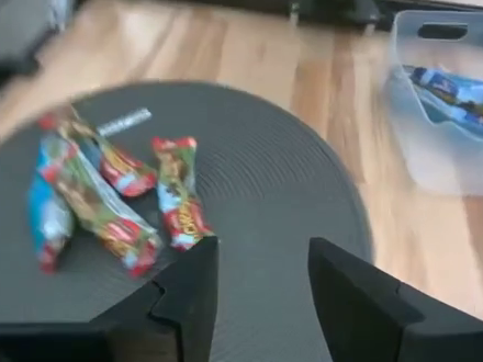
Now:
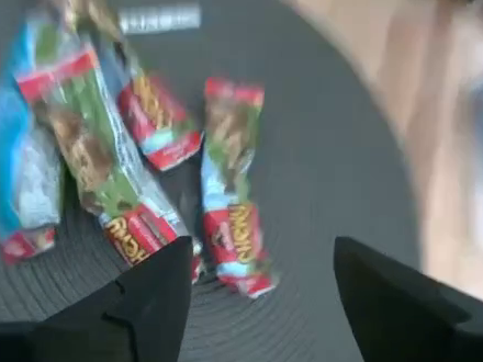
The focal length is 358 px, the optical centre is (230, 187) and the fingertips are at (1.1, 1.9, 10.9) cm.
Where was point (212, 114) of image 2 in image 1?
[159, 158]
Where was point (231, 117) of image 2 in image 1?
[169, 157]
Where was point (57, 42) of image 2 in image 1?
[59, 147]
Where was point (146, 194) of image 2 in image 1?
[122, 213]
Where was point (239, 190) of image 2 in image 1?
[182, 194]
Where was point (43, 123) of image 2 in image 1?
[57, 191]
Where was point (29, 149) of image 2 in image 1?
[49, 204]
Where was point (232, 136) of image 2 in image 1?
[171, 165]
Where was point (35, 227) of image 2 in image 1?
[55, 239]
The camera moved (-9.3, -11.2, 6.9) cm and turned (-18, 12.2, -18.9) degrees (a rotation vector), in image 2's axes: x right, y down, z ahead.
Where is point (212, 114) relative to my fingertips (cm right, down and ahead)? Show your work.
Same point in image 1: (159, 158)
Lens distortion: small
With the camera's turn undone = (159, 158) rotated by (18, -12.2, 18.9) degrees = (101, -7)
Parallax in y = -7 − 114 = -121 px
Pixels from centre = -7 − 187 = -194 px
Depth = (focal length × move down − pixels from centre × move ahead) ÷ parallax = (358 × (-11.2) − (-194) × 6.9) ÷ (-121) = (-4009.6 − (-1338.6)) ÷ (-121) = -2671 ÷ (-121) = 22.1 cm
Right of the camera = (x − centre x) × depth ÷ focal length = (212 − 230) × 22.1 ÷ 358 = -1.1 cm
Down from the camera = (y − centre y) × depth ÷ focal length = (114 − 187) × 22.1 ÷ 358 = -4.5 cm
Offset = (right, down, depth) − fingertips = (-1.1, -4.5, 22.1) − (1.1, 1.9, 10.9) = (-2.2, -6.4, 11.2) cm
Would closing now pinch that exact spot? no
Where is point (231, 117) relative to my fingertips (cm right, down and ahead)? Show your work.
Same point in image 1: (169, 157)
Lens distortion: small
With the camera's turn undone = (169, 157) rotated by (18, -12.2, 18.9) degrees = (113, -3)
Parallax in y = -3 − 117 = -120 px
Pixels from centre = -3 − 187 = -190 px
Depth = (focal length × move down − pixels from centre × move ahead) ÷ parallax = (358 × (-11.2) − (-190) × 6.9) ÷ (-120) = (-4009.6 − (-1311)) ÷ (-120) = -2698.6 ÷ (-120) = 22.5 cm
Right of the camera = (x − centre x) × depth ÷ focal length = (231 − 230) × 22.5 ÷ 358 = 0.1 cm
Down from the camera = (y − centre y) × depth ÷ focal length = (117 − 187) × 22.5 ÷ 358 = -4.4 cm
Offset = (right, down, depth) − fingertips = (0.1, -4.4, 22.5) − (1.1, 1.9, 10.9) = (-1.0, -6.3, 11.6) cm
Would closing now pinch that exact spot? no
